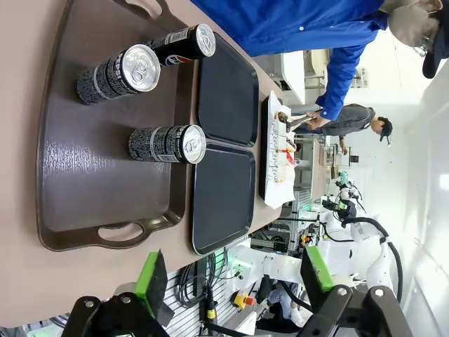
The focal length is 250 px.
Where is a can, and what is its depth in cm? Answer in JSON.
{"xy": [179, 143], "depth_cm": 31.3}
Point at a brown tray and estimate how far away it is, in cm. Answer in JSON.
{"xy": [92, 189], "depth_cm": 32.5}
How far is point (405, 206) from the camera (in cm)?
369.5
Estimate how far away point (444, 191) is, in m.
2.353
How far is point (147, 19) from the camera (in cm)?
38.0
